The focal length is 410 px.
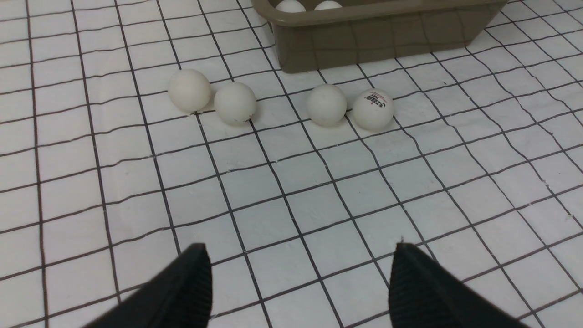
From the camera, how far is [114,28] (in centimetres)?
47.8

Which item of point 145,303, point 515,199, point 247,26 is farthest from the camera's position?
point 247,26

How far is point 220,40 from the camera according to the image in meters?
0.483

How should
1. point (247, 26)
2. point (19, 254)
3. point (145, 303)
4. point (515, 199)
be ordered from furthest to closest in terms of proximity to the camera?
1. point (247, 26)
2. point (515, 199)
3. point (19, 254)
4. point (145, 303)

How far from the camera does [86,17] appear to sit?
484 mm

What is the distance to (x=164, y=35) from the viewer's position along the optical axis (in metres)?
0.479

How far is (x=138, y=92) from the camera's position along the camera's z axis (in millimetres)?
423

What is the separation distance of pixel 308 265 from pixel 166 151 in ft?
0.554

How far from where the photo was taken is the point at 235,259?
32.6cm

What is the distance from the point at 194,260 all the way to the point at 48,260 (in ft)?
0.881

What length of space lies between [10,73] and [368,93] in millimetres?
365

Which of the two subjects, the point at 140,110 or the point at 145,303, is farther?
the point at 140,110

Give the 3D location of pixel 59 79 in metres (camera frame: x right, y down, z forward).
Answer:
(-0.239, -0.092, 0.423)

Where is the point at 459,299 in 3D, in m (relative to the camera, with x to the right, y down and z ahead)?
(0.034, 0.027, 0.085)

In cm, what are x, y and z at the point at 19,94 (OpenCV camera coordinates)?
(-27.0, -7.3, 40.6)

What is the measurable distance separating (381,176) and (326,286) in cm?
12.3

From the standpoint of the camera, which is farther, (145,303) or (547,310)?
(547,310)

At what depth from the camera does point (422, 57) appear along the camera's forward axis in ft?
1.633

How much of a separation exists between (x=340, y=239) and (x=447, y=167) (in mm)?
139

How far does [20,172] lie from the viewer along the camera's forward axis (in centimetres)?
35.4

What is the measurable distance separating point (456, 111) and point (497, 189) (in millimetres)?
100

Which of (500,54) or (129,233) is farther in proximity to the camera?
(500,54)

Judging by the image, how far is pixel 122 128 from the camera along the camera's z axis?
393mm
